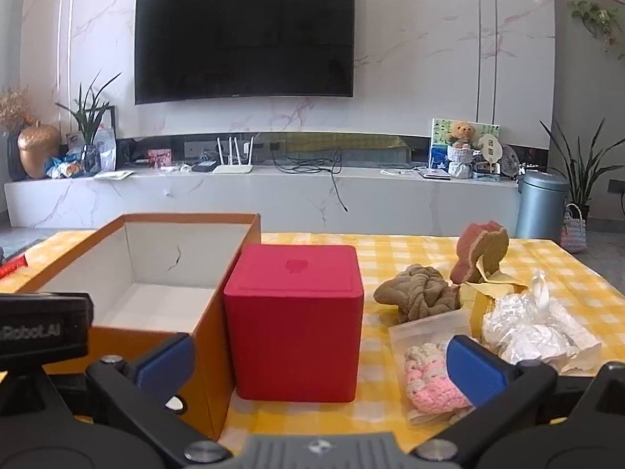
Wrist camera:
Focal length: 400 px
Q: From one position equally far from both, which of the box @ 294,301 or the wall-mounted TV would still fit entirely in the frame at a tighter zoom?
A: the box
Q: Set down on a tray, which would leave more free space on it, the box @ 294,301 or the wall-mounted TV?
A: the box
